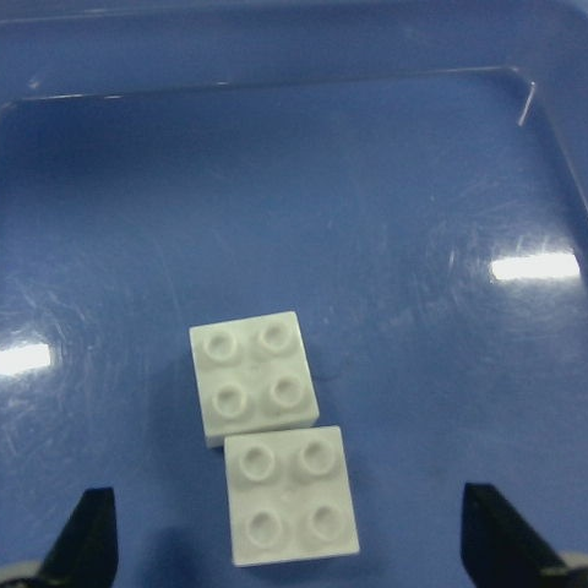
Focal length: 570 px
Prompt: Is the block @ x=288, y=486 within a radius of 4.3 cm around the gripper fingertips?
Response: Yes.

